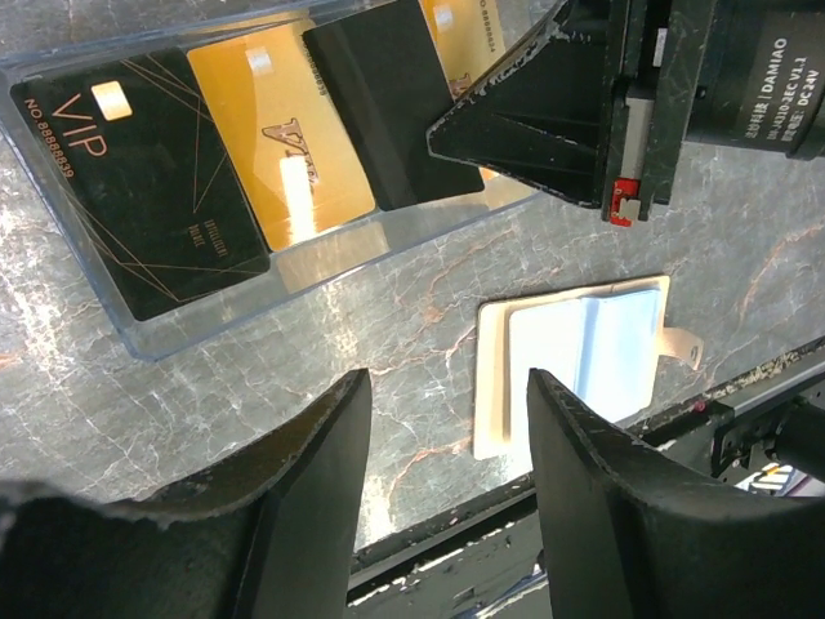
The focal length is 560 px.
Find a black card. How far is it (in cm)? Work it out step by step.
Position in the image: (119, 119)
Endpoints: (95, 66), (194, 299)
Size in the image = sqrt((194 - 95)^2 + (299 - 66)^2) = 253 px
Real size: about 8.4 cm
Distance from the camera = focal length * real size / size in the image = 560 * 8.4 / 253 = 18.6 cm
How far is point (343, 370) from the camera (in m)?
0.292
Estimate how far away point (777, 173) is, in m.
0.433
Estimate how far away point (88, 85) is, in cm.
18.0
